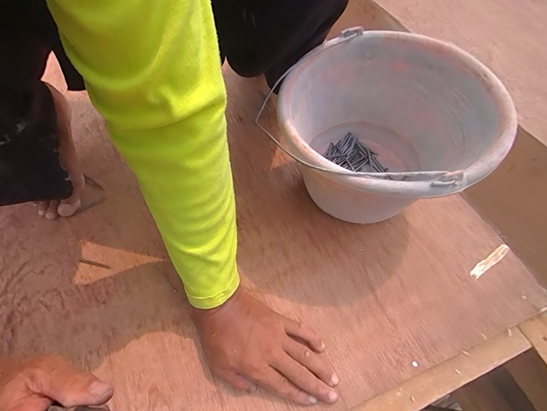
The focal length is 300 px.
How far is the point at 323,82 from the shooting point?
421mm

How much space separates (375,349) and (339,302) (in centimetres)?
6.7

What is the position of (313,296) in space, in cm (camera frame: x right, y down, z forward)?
(5.3, 12.1, 39.1)

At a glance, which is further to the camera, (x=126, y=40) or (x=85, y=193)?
(x=85, y=193)

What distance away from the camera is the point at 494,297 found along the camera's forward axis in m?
0.40

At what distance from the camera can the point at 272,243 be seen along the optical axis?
1.422ft

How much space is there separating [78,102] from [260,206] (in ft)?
1.46

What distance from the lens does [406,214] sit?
456 millimetres

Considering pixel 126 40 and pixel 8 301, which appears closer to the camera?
pixel 126 40

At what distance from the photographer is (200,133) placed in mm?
220

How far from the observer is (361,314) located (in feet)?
1.25

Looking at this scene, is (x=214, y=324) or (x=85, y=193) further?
(x=85, y=193)

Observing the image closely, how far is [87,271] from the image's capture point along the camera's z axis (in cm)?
40.7

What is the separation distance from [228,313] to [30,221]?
36.7cm

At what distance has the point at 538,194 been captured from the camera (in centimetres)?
58.9

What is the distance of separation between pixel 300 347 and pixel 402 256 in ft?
0.64

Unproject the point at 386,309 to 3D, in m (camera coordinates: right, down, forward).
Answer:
(0.144, 0.134, 0.384)

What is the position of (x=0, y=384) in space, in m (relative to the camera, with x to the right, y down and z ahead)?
(-0.191, 0.125, 0.191)

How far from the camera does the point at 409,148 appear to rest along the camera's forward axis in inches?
18.67

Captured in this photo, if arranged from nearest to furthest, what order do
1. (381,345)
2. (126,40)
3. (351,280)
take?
(126,40)
(381,345)
(351,280)

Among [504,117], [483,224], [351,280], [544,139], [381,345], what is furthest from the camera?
[544,139]

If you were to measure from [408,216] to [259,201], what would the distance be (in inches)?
8.81

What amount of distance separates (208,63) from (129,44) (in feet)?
0.19
